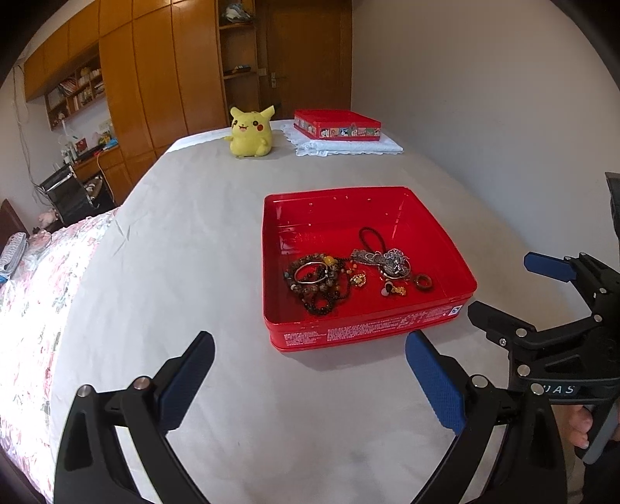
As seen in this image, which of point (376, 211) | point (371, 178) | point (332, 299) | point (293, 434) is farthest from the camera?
point (371, 178)

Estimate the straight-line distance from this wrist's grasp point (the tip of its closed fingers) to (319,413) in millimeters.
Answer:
141

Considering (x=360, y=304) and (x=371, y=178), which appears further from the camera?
(x=371, y=178)

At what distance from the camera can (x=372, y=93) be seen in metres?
1.764

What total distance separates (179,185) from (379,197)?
0.510 meters

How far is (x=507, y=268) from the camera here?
0.337 m

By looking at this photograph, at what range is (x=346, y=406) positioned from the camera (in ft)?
0.696

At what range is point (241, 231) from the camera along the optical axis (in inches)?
15.87

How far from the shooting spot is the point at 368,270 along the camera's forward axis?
1.119ft

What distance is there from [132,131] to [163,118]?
13.58 inches

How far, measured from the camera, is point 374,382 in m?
0.229

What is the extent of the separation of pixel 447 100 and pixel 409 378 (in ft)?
4.852

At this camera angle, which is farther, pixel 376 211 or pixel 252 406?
pixel 376 211

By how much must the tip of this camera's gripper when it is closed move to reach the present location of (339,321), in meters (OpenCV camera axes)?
(0.028, 0.019, 0.088)

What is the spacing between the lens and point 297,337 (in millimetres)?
230

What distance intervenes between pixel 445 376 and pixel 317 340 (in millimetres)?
180

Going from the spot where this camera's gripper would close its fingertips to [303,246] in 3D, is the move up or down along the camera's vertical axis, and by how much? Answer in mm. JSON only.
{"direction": "up", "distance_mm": 62}

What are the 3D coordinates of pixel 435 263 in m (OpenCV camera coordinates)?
(0.191, 0.000, 0.326)

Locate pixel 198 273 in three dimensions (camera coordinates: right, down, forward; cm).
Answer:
(-17.0, 1.6, 33.6)

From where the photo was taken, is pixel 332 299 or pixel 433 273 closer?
pixel 332 299

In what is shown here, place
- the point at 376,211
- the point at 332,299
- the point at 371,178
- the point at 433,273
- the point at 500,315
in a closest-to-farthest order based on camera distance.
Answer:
the point at 500,315
the point at 332,299
the point at 433,273
the point at 376,211
the point at 371,178

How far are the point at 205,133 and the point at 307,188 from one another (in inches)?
30.40

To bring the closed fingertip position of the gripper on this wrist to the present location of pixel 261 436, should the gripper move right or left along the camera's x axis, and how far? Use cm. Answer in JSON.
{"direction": "left", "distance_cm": 4.8}

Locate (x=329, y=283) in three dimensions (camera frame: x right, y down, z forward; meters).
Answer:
(0.026, 0.026, 0.307)

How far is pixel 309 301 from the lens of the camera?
30.2 centimetres

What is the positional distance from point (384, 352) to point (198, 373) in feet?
0.719

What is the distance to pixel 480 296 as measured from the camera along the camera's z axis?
0.299 m
